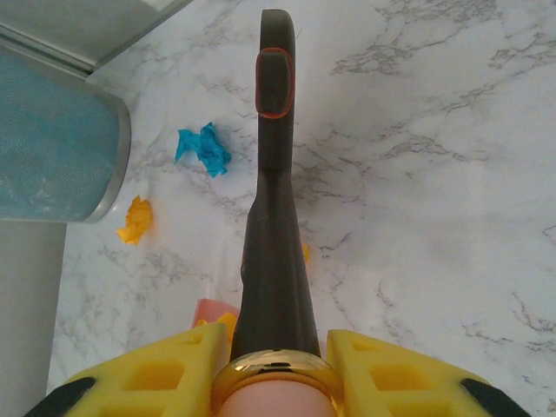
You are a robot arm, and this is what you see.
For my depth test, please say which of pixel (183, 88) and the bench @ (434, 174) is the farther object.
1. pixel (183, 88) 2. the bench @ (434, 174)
1
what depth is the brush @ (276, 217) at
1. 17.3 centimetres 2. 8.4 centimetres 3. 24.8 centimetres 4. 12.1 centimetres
4
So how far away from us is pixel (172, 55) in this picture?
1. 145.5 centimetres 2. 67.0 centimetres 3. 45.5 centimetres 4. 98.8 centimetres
3
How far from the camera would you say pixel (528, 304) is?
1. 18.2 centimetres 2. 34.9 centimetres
1
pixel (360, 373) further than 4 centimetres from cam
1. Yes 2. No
1
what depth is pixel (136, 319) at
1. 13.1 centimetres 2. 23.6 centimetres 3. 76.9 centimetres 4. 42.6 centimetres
4
